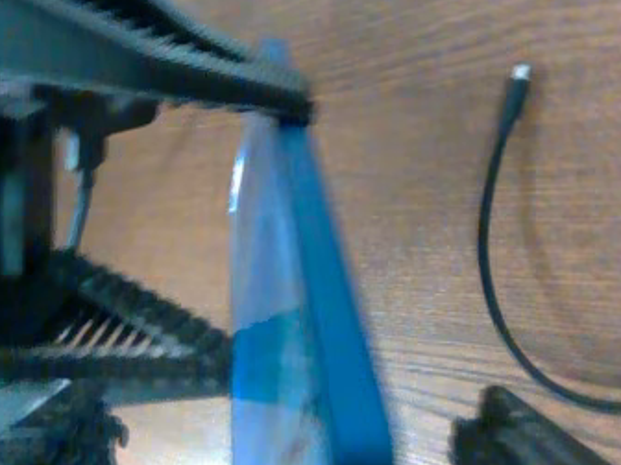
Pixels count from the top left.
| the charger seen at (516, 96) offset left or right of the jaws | 9.8cm right |
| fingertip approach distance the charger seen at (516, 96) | 19.0cm |
